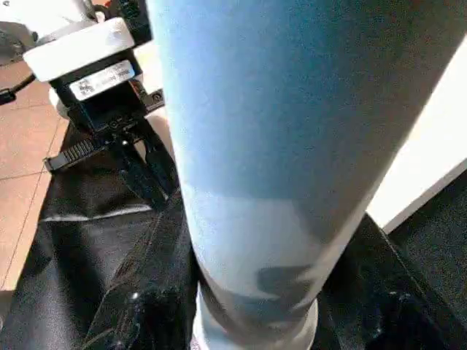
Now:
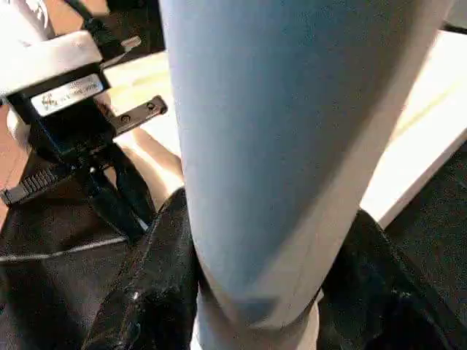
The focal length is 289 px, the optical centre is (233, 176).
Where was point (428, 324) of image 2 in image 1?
on the gripper
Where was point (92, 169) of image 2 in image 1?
[124, 142]
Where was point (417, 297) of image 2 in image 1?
on the gripper
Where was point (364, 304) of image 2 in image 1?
on the gripper
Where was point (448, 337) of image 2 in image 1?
on the gripper
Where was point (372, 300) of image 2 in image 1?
on the gripper
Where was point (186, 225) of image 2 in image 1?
on the gripper
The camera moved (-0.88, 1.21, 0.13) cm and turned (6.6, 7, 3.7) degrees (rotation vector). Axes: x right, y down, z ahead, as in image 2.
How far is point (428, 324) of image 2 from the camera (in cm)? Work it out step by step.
Same point in image 1: it moves with the camera, so can't triangulate
Estimated depth ≈ 5.7 cm
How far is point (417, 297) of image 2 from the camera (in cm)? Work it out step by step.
Same point in image 1: it moves with the camera, so can't triangulate
Estimated depth ≈ 6.0 cm
